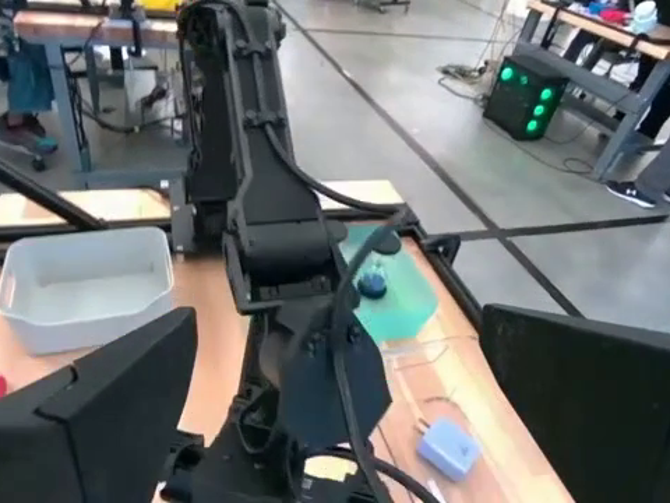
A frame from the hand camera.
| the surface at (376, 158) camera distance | 2920 millimeters. |
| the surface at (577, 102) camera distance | 3486 millimeters. |
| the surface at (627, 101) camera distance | 2972 millimeters. |
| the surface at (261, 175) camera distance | 317 millimeters. |
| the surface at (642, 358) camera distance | 71 millimeters. |
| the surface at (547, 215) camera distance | 2709 millimeters. |
